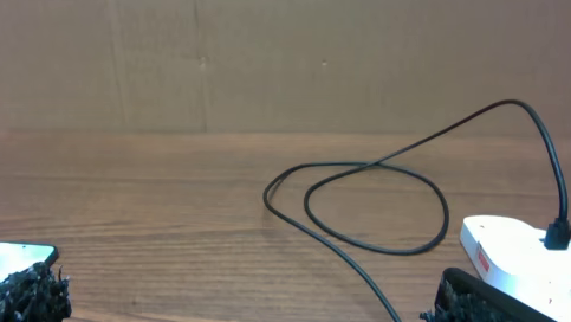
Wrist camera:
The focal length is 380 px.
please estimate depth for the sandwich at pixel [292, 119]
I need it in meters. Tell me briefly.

I'd need a view that shows the sandwich, and this one doesn't.

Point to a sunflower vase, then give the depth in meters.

I can't find the sunflower vase in this picture.

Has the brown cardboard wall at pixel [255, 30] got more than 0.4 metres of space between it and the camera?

yes

